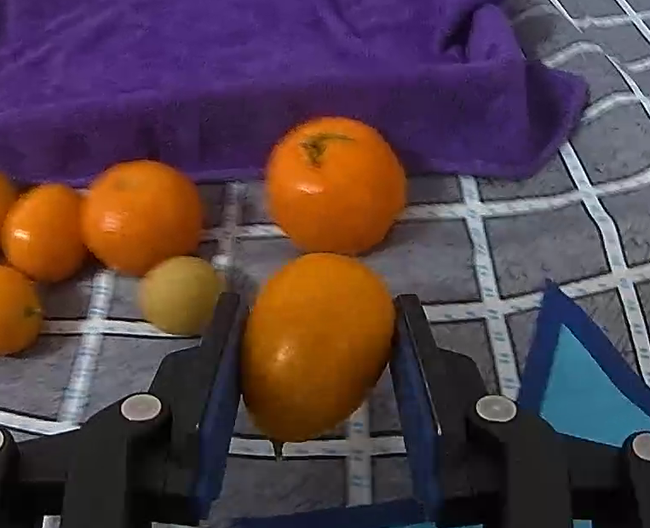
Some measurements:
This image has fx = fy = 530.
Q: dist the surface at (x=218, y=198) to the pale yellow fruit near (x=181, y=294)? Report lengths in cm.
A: About 5.4 centimetres, straight-line.
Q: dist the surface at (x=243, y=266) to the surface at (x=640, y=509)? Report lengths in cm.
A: About 13.6 centimetres, straight-line.
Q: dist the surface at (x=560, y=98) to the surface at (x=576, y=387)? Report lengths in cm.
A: About 12.0 centimetres, straight-line.
